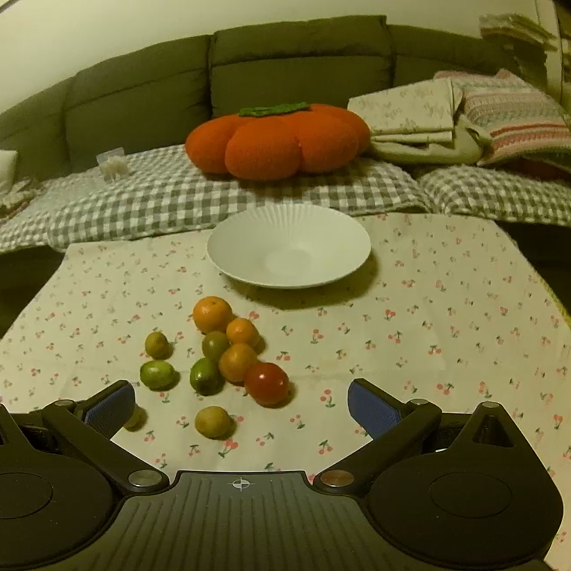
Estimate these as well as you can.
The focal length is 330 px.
In terms of distance to the camera, between the orange pumpkin cushion and the red tomato the larger belongs to the orange pumpkin cushion.
In terms of distance to the camera, between the grey checked blanket located at (167, 197) and the white ribbed plate the larger belongs to the grey checked blanket.
The breadth of the red tomato is about 0.04 m.
